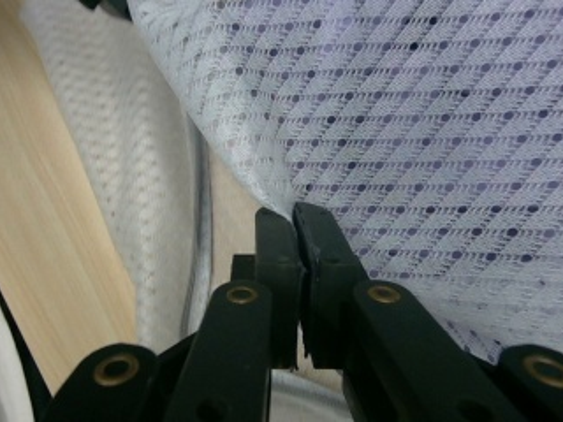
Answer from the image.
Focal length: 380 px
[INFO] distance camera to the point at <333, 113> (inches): 6.1
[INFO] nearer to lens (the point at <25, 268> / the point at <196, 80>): point at <196, 80>
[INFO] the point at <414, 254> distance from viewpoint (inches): 6.0
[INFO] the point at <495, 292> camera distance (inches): 5.8
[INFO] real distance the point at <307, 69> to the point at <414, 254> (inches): 3.3
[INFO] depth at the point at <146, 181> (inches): 6.5
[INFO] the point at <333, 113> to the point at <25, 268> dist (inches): 6.4
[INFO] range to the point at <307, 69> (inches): 6.0
